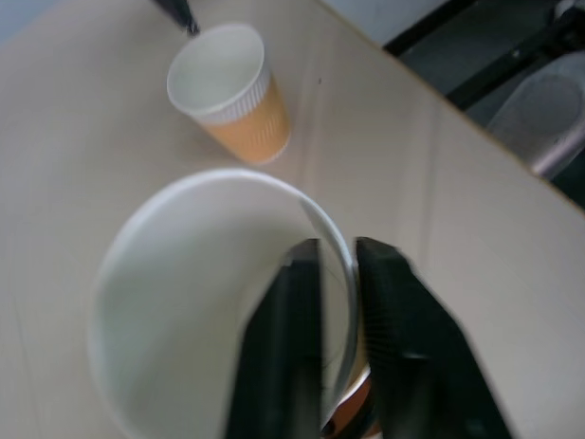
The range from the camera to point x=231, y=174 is 10.6 cm.
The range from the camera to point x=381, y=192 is 27.1 cm.
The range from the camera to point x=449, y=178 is 26.1 cm.
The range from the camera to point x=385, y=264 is 7.7 cm.
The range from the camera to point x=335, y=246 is 9.5 cm.
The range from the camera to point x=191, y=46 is 25.7 cm.
